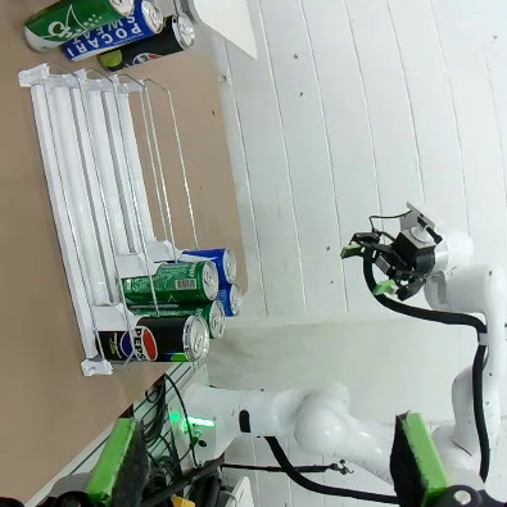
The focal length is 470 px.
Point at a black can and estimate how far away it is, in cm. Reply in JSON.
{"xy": [163, 339], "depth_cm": 53.1}
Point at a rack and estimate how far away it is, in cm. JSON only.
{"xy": [82, 108], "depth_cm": 57.4}
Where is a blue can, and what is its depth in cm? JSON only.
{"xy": [145, 22], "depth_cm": 53.3}
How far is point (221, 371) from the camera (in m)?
2.280
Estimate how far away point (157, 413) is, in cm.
100.3
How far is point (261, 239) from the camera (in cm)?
209.4
